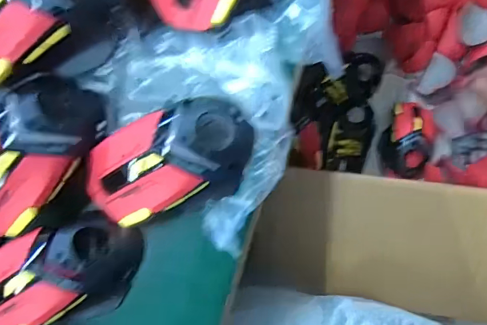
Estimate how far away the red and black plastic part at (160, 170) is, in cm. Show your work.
Edge pixels: (86, 188), (254, 132)
Actual size ≈ 12.2 cm
Size in the image = √((254 - 86)² + (188 - 132)²) = 177 px
Focal length ≈ 410 px
Depth = focal length · actual size / size in the image = 410 · 12.2 / 177 = 28.3 cm
